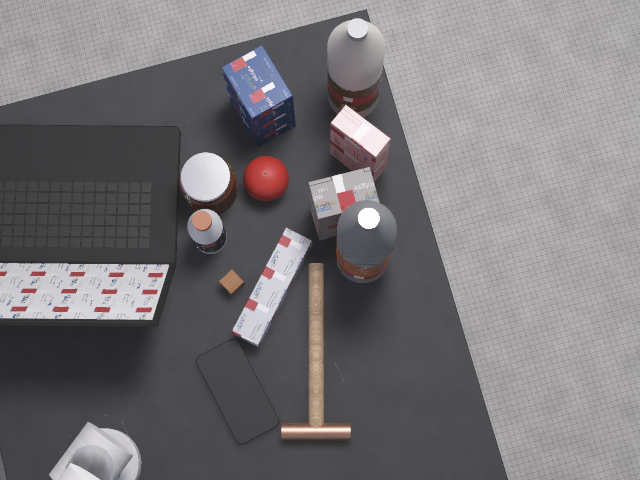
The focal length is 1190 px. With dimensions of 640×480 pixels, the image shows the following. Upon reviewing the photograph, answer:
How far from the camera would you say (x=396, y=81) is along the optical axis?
9.124 feet

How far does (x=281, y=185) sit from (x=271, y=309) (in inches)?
7.97

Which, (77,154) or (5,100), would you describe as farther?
(5,100)

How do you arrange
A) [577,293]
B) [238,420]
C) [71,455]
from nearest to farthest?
[71,455] → [238,420] → [577,293]

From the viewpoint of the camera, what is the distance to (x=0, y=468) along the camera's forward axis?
2.619 m

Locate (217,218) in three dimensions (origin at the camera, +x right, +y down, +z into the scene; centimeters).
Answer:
(-16.2, -3.4, 187.8)

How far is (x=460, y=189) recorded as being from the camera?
273.1 cm

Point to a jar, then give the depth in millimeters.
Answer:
(208, 182), 1897 millimeters

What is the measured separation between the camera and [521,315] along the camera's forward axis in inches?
105.32

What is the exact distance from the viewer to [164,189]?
78.13 inches

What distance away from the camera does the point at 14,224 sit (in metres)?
1.975

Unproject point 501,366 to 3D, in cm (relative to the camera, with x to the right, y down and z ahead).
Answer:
(40.5, 28.2, 265.4)

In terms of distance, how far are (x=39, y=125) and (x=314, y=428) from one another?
687 millimetres

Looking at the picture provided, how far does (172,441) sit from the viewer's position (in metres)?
1.918

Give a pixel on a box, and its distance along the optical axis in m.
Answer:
(272,287), 1.926 m

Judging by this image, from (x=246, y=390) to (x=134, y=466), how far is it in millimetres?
213

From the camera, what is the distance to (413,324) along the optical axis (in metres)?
1.951

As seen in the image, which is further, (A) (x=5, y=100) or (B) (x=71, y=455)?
(A) (x=5, y=100)

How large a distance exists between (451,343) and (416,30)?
1.086 meters
